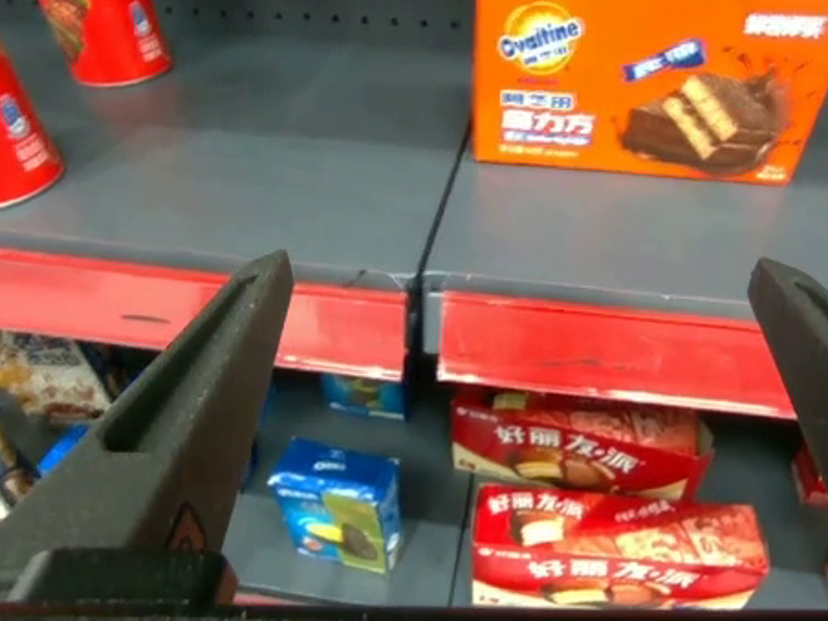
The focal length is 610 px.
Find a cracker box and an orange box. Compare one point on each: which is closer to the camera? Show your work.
Cracker box: pixel (577, 548), depth ≈ 45.6 cm
Orange box: pixel (654, 65), depth ≈ 28.2 cm
Compare the depths: 28.2 < 45.6
Closer: orange box
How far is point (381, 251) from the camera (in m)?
0.274
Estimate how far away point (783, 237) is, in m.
0.284
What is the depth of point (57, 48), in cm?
47.4
